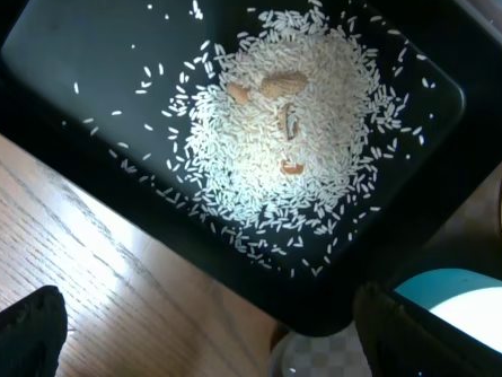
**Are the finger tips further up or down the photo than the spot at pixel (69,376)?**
Up.

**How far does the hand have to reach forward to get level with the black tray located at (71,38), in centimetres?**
15.4cm.

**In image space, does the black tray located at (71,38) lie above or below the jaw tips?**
Above.

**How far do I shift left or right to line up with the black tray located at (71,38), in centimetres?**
Left: 7.9cm.

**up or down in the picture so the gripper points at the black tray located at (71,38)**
Up.

